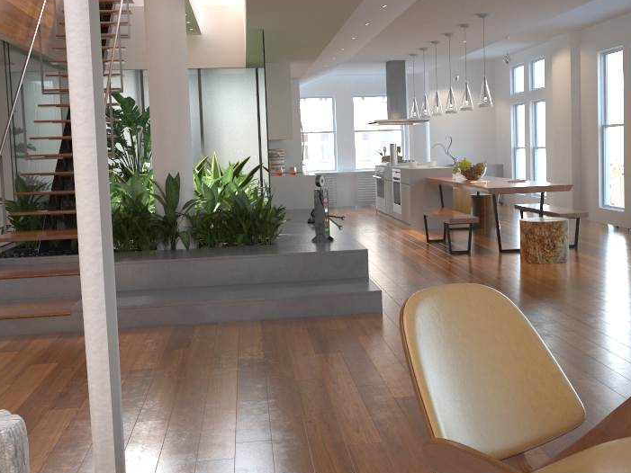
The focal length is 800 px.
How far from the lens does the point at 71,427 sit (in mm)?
3534

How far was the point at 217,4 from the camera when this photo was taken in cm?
1062

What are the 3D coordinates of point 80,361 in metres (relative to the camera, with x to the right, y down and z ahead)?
(-1.32, 0.71, 4.63)

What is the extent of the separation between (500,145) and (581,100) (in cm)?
373

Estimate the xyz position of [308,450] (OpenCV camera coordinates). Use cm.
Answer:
(-3, 83, 312)

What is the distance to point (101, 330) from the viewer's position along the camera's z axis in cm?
264

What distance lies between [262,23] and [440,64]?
7.15 m

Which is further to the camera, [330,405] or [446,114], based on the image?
[446,114]

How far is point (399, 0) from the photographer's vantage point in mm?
6896

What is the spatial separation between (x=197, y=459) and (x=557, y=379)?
1.45 metres

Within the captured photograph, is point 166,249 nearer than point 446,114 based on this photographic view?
Yes

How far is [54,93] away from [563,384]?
7.20 meters

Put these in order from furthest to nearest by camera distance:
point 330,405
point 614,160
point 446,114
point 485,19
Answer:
1. point 446,114
2. point 614,160
3. point 485,19
4. point 330,405

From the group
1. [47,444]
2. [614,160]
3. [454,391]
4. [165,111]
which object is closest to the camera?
[454,391]

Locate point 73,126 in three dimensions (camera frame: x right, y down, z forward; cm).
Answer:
(-77, -35, 258)

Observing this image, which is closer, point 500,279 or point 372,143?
point 500,279

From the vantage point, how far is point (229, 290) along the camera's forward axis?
19.3 feet

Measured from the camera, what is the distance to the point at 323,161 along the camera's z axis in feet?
51.1

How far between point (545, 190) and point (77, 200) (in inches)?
241

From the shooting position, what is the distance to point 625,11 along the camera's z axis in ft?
31.1

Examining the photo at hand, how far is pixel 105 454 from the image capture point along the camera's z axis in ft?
8.84

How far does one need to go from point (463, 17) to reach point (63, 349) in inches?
222

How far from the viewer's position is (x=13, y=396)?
4042 mm
